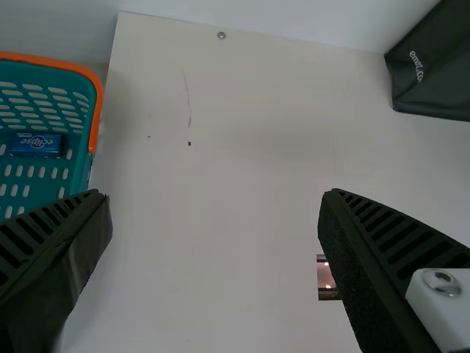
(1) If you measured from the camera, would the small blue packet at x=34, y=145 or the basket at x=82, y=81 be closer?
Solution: the basket
